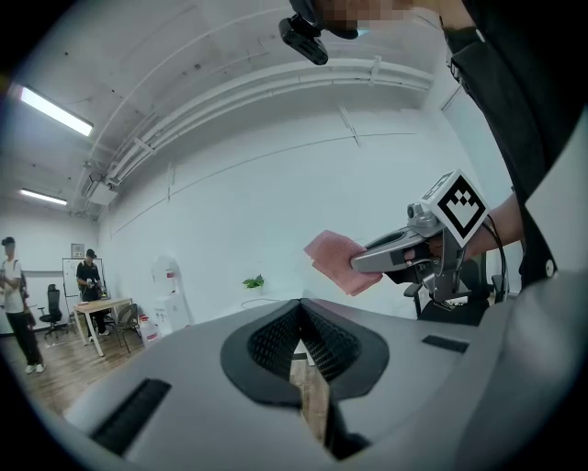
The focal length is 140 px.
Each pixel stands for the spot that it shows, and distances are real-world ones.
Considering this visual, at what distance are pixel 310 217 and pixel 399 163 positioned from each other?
1217 mm

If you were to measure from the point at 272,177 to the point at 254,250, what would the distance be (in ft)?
2.554

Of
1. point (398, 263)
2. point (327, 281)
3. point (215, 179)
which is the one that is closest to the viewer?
point (398, 263)

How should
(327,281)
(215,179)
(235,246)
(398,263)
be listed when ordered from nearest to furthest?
(398,263) < (327,281) < (235,246) < (215,179)

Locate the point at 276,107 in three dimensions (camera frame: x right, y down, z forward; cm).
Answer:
(-28.0, -176.5, 153.0)

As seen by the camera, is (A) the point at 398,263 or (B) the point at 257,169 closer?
(A) the point at 398,263

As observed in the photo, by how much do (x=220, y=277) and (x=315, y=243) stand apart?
144.2 cm

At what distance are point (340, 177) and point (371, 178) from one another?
332 millimetres

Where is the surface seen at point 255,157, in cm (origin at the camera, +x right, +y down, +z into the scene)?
(-46.1, -86.7, 143.9)

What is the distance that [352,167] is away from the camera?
1307 mm

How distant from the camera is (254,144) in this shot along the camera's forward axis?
1469 mm

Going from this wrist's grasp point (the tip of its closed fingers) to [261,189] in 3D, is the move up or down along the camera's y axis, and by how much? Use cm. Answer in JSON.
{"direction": "up", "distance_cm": 50.6}

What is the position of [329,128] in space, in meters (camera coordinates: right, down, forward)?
(0.394, -1.251, 1.395)

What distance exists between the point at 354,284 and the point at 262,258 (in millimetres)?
1177

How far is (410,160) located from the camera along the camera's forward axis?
4.091 feet

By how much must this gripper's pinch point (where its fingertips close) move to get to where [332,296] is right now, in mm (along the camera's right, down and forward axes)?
(321, 526, 1077)

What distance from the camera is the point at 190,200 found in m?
1.483

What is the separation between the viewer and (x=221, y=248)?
4.446 feet

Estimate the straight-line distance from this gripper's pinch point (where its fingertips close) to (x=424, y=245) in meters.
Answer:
0.165

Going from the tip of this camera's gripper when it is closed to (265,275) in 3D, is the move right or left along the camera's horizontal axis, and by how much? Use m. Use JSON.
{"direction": "left", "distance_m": 0.296}

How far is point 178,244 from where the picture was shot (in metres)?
1.435

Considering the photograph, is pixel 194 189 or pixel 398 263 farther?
pixel 194 189

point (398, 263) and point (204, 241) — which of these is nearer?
point (398, 263)

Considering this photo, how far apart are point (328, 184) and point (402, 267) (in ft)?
4.216

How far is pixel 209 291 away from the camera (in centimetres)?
131.9

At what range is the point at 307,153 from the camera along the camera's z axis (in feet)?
4.520

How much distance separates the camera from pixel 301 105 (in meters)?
1.489
